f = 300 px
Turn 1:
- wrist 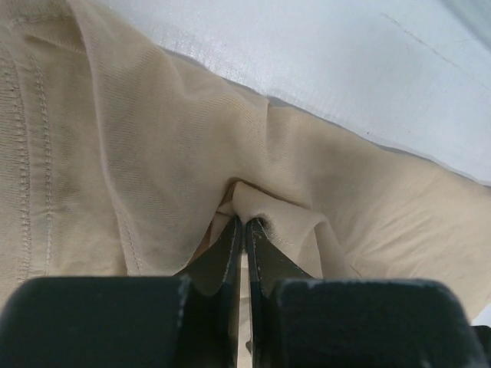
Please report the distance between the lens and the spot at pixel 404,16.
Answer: 15.2 cm
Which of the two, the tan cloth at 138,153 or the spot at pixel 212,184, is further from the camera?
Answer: the spot at pixel 212,184
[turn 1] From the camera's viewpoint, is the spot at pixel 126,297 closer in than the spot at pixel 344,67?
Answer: yes
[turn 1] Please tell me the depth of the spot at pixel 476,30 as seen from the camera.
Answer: 17.4 cm
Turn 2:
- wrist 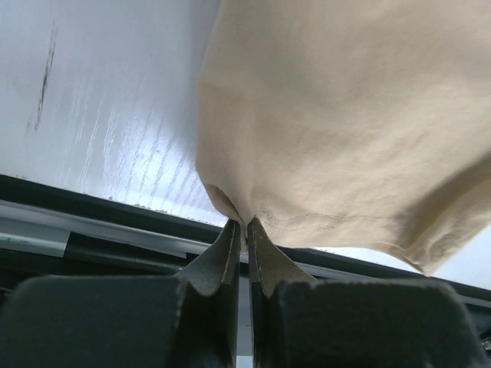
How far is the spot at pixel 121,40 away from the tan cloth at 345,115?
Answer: 8.2 cm
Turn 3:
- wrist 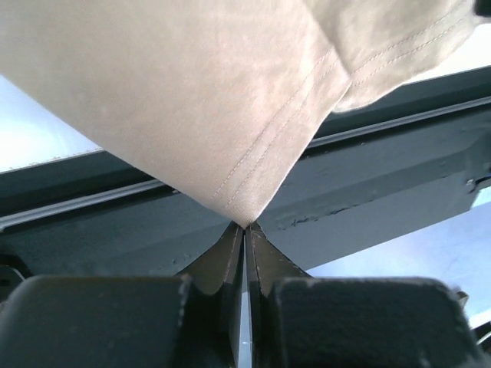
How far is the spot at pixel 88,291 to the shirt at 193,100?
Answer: 13.5 cm
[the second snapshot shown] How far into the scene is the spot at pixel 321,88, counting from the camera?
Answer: 10.6 cm
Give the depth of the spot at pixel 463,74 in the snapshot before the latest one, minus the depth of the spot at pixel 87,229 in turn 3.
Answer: -8.1 cm
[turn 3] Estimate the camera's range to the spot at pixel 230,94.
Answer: 15.8 cm
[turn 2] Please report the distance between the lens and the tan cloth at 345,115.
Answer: 11.6 cm
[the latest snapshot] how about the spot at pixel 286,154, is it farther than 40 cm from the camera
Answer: no
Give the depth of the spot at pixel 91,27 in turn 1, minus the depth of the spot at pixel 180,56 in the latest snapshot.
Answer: -4.8 cm
